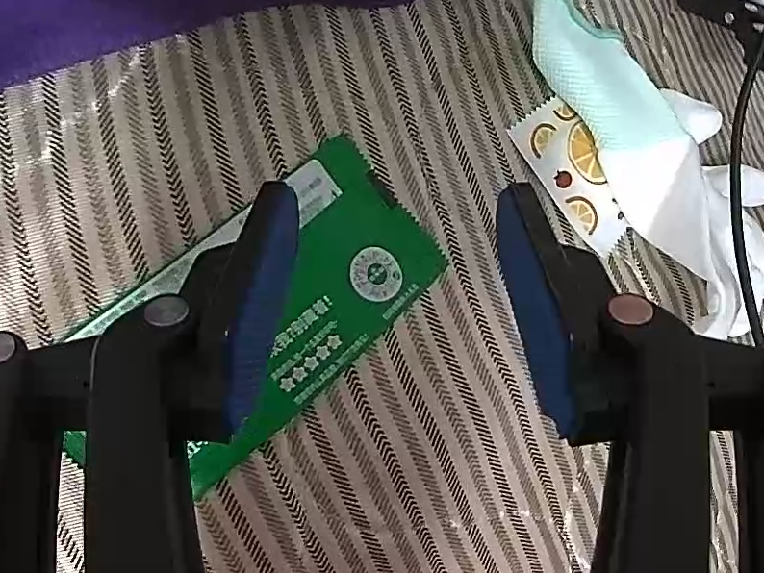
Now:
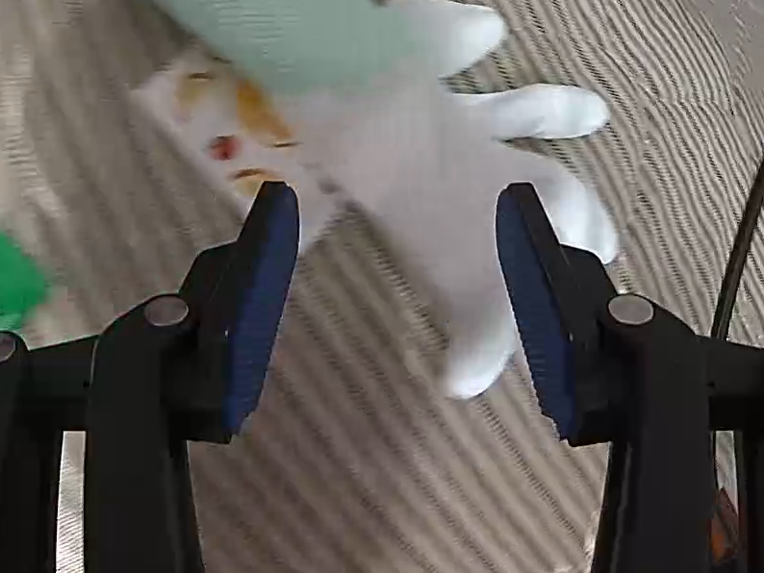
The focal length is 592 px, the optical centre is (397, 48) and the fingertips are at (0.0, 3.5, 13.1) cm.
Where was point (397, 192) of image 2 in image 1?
[657, 225]
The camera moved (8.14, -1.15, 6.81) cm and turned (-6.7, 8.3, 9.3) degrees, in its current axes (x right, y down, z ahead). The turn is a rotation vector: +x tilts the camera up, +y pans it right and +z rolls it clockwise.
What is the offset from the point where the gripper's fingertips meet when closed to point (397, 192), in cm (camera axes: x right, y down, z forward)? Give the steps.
Same point in image 1: (657, 225)
Lens distortion: too large to triangulate
Depth by eye ≈ 16.2 cm
Right of the camera = (x - centre x) · depth / focal length = (397 - 397) · 16.2 / 592 = 0.0 cm
Down from the camera = (y - centre y) · depth / focal length = (192 - 48) · 16.2 / 592 = 3.9 cm
From the fingertips = (right, down, depth) - fingertips = (0.0, 3.9, 16.2) - (0.0, 3.5, 13.1) = (0.0, 0.4, 3.1) cm
Between the fingers? no
